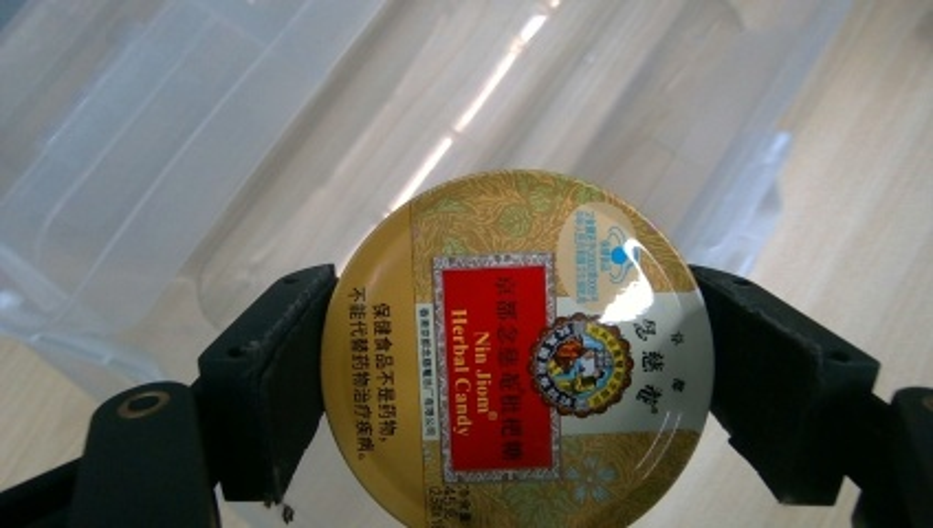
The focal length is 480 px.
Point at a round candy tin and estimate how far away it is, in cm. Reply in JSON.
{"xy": [516, 368], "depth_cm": 7.8}
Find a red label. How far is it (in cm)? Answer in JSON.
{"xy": [494, 295], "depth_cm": 7.8}
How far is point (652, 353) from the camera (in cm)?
7.8
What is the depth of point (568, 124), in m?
0.256
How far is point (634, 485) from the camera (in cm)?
7.7
